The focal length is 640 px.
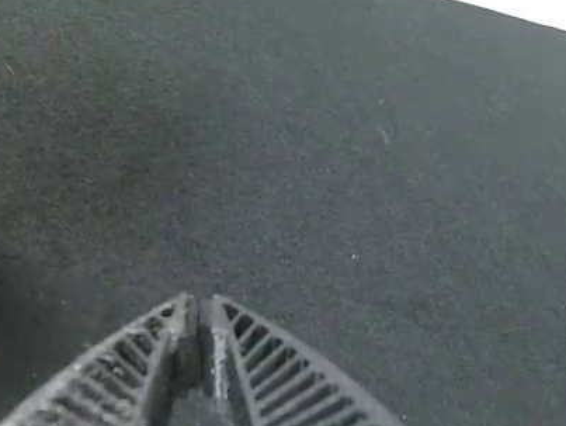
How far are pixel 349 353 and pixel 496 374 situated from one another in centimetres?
6.1

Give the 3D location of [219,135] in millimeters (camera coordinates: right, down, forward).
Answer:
(-29, -36, 294)

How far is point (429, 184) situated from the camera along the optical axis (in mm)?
316

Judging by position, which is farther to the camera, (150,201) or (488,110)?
(488,110)

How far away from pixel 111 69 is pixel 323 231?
12.8 centimetres

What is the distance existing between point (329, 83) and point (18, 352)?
0.215 metres

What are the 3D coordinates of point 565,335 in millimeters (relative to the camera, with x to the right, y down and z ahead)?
(118, 51, 279)

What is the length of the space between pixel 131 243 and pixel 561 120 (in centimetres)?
28.3

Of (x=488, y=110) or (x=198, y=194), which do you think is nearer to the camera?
(x=198, y=194)

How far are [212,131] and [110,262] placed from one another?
0.088 m

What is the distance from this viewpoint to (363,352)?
0.796 ft

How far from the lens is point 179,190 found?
0.872 ft

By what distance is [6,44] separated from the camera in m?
0.289

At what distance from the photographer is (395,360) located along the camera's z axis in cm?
24.5

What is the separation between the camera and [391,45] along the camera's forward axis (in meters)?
0.395

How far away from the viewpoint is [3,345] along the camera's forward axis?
0.204 meters

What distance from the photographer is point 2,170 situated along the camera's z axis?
0.805ft

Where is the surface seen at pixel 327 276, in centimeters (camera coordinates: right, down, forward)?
(1.8, 2.6, 26.1)

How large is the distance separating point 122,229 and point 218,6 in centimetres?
17.6

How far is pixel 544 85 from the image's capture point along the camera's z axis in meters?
0.420

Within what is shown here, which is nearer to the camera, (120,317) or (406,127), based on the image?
(120,317)
